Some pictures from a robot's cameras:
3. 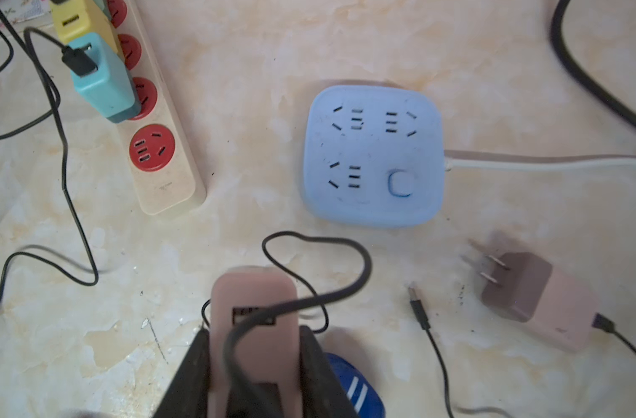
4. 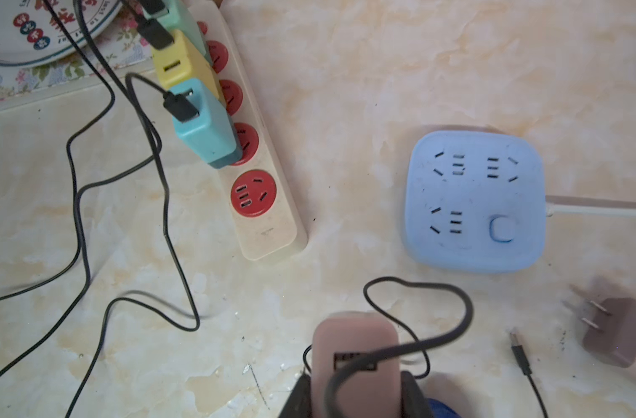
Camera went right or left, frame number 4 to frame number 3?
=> right
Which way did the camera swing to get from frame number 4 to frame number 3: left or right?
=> right
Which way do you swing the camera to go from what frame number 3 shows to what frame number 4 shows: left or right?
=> left
